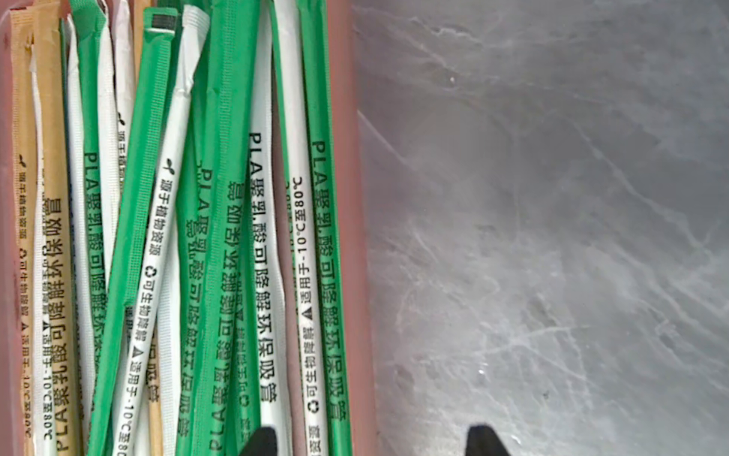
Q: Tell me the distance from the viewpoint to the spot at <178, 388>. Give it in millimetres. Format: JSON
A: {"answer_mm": 198}
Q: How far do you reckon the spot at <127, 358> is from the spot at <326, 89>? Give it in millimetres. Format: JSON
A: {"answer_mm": 121}
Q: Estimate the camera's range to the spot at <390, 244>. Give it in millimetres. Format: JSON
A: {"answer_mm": 179}
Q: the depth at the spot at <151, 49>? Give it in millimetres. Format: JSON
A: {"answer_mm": 182}
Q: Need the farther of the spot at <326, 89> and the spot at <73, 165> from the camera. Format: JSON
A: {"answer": "spot at <73, 165>"}
